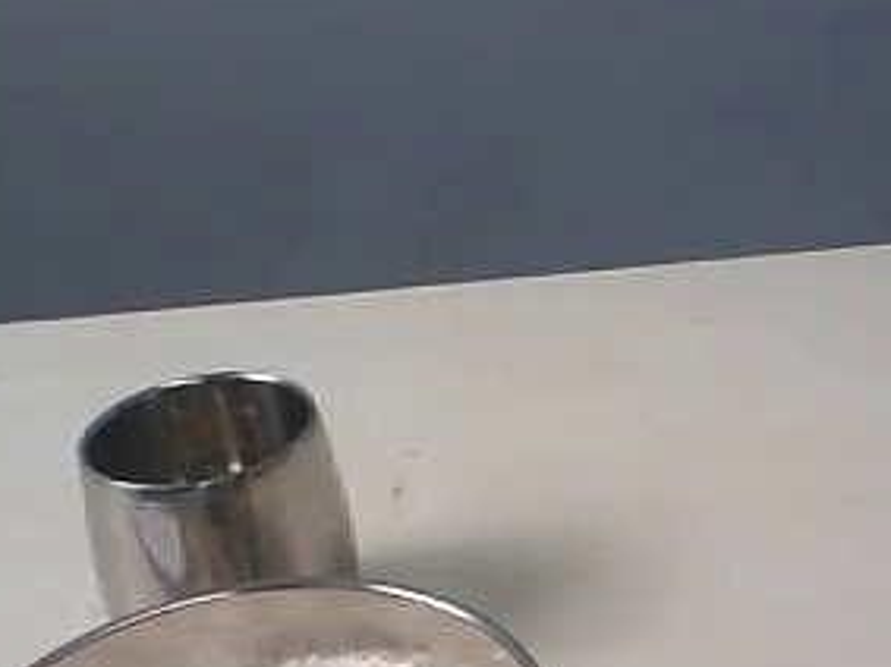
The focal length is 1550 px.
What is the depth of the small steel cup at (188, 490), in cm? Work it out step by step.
Actual span ≈ 6.8 cm
Edges: (87, 508), (335, 465)
Span in pixels = √((335 − 87)² + (508 − 465)²) = 252 px
Depth = focal length × actual span ÷ span in pixels = 1550 × 6.8 ÷ 252 = 41.8 cm
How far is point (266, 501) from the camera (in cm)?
41.9
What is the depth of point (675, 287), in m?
0.68
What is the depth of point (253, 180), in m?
0.91
